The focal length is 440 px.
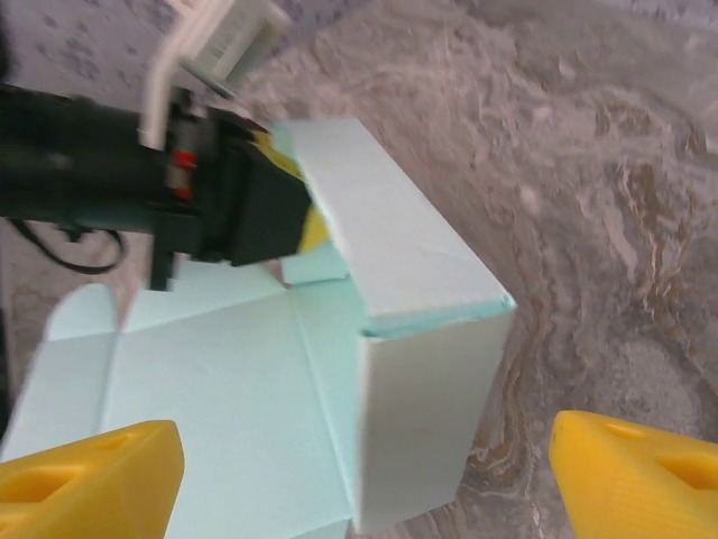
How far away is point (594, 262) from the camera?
31.2 centimetres

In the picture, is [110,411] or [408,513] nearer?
[408,513]

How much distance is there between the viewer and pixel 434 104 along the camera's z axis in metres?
0.461

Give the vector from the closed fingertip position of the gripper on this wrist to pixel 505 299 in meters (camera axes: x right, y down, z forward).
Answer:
(0.035, -0.028, 0.016)

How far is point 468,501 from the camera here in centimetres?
24.8

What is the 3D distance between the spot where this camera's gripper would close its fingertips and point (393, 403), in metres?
0.024

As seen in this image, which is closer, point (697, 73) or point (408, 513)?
point (408, 513)

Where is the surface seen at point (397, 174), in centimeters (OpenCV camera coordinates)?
(1.4, -3.5, 16.3)

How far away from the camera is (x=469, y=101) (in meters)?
0.450

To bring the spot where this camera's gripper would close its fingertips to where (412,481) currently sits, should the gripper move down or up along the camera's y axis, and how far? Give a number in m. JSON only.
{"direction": "down", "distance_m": 0.036}

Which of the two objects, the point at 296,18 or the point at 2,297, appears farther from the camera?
the point at 296,18

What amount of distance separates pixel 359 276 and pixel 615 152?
1.128 ft

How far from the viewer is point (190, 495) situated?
17.7cm

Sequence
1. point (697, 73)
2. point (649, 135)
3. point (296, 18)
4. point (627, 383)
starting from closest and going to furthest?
point (627, 383) < point (649, 135) < point (697, 73) < point (296, 18)

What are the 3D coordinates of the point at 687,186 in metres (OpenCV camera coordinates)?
(0.246, -0.063, 0.327)

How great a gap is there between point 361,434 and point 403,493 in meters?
0.044

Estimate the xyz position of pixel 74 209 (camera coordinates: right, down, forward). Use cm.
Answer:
(-12.0, -2.5, 18.2)

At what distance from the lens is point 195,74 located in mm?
173

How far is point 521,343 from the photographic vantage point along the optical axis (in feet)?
0.960

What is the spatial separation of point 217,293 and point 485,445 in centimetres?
18.4

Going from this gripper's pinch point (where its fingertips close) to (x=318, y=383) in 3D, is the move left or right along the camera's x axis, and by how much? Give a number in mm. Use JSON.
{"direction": "left", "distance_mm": 22}

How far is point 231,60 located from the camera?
0.173 m

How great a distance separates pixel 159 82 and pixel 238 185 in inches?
2.05

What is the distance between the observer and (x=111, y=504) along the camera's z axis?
70mm

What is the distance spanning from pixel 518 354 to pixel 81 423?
251mm

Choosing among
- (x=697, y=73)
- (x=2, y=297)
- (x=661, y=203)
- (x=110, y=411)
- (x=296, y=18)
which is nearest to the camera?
(x=110, y=411)

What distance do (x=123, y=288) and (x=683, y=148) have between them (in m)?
0.508
